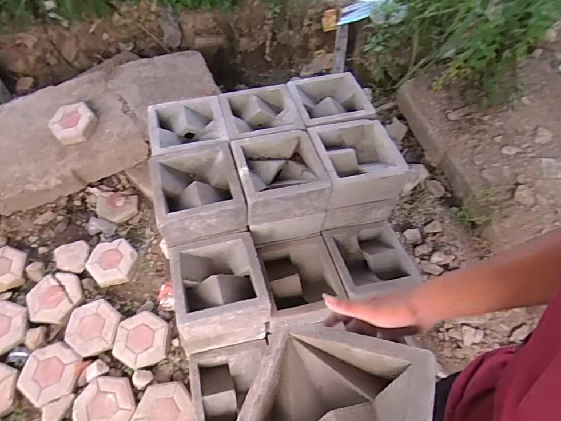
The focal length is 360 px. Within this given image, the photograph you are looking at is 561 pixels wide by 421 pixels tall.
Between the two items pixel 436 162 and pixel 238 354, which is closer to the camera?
pixel 238 354

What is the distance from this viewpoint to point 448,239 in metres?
1.691

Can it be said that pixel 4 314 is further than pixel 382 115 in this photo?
No

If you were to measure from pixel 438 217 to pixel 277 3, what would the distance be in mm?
1636

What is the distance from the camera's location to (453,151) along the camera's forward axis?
1690 millimetres

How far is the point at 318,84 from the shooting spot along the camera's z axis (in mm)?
1090

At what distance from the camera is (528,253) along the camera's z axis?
0.468m

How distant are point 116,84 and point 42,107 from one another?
38.5cm

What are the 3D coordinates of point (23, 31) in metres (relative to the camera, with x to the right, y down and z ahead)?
(-1.471, -1.028, 1.907)

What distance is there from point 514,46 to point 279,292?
5.410ft

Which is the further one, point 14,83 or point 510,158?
point 14,83

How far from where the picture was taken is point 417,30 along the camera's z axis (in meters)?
2.004

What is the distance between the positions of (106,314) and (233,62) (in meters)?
1.708

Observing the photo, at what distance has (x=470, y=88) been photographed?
5.794ft

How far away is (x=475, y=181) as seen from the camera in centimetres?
161.5

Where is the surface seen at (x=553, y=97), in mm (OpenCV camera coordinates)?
(1223, -510, 1751)

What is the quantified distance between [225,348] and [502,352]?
1.913 feet

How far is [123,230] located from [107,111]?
1.962 feet

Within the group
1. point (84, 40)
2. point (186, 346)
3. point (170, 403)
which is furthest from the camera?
point (84, 40)

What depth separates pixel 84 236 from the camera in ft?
5.265

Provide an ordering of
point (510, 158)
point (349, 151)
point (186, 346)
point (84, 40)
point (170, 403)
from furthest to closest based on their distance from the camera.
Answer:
point (84, 40)
point (510, 158)
point (170, 403)
point (349, 151)
point (186, 346)

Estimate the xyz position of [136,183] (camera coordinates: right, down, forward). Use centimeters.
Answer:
(-71.4, -13.2, 170.7)

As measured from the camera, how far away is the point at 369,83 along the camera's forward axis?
2197 millimetres
